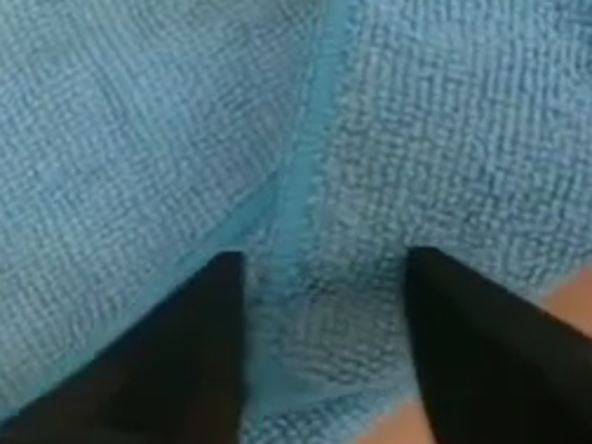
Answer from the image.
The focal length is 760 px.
please estimate depth for the spot at [372, 224]
[a] 5 inches
[b] 8 inches
[c] 3 inches
[a]

please estimate depth for the spot at [454, 377]
[a] 4 inches
[b] 2 inches
[c] 1 inch
[d] 8 inches
[a]

please estimate depth for the spot at [560, 170]
[a] 21 inches
[b] 10 inches
[c] 5 inches
[c]

please estimate depth for the spot at [5, 330]
[a] 5 inches
[b] 1 inch
[c] 10 inches
[d] 2 inches
[a]

please estimate depth for the spot at [315, 151]
[a] 5 inches
[b] 9 inches
[c] 18 inches
[a]

please estimate depth for the spot at [334, 278]
[a] 5 inches
[b] 8 inches
[c] 3 inches
[d] 13 inches
[a]

Say the depth of the spot at [407, 419].
[a] 2 inches
[b] 5 inches
[c] 1 inch
[d] 11 inches
[b]

